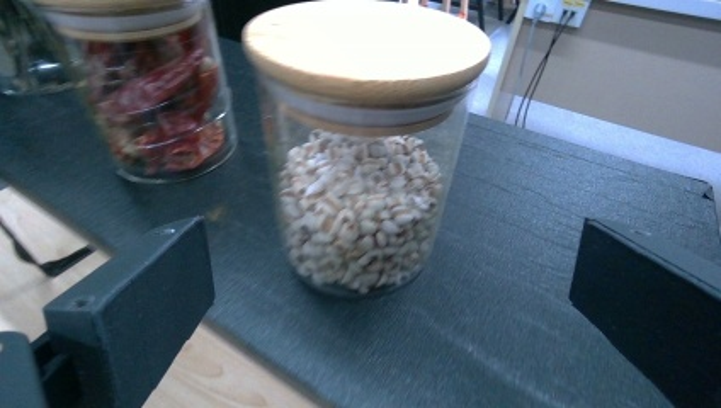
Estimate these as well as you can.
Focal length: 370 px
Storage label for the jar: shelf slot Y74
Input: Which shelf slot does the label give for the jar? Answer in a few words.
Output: Shelf slot Y74
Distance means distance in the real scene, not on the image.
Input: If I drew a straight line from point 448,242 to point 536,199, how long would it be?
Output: 5.1 centimetres
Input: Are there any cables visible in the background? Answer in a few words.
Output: Yes, there are.
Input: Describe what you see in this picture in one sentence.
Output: A clear jar of pale grains with a wooden lid stands on a dark surface between two dark gripper fingers, with another jar holding dried red contents to its left.
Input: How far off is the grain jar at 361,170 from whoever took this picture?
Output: 10.1 centimetres
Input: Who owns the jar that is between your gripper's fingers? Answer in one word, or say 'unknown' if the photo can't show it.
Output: Unknown
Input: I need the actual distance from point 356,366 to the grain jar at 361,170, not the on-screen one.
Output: 5.7 centimetres
